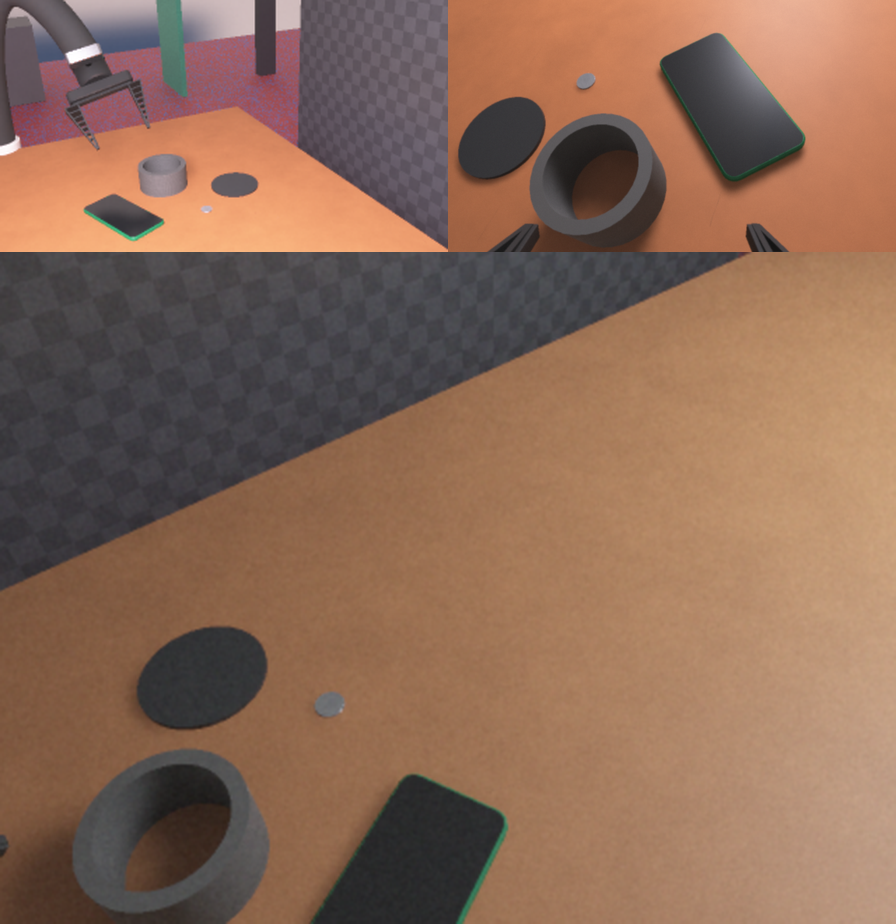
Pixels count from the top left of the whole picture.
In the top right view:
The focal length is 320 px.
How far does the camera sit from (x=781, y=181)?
250mm

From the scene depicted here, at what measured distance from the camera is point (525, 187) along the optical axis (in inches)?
11.65

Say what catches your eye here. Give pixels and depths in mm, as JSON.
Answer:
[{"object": "coaster", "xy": [501, 138], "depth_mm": 327}, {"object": "phone", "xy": [731, 107], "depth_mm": 284}, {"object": "coin", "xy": [586, 81], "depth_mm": 346}]

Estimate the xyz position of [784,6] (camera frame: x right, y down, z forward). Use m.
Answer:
(0.122, -0.131, 0.345)

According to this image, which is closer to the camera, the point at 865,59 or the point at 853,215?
the point at 853,215

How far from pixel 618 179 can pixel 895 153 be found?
0.23m

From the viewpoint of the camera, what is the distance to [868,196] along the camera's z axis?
0.23 m

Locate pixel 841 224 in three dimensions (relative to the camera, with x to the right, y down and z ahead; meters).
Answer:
(0.122, 0.071, 0.226)

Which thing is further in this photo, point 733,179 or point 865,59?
point 865,59

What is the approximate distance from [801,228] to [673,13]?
0.893 ft

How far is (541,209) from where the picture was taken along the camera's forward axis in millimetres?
227

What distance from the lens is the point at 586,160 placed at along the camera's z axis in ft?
0.95

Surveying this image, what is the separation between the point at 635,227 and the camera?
0.23m

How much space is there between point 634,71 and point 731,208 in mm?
179

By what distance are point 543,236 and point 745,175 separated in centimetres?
17.7

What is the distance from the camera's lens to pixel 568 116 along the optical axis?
32.8 cm

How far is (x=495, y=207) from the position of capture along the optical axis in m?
0.29
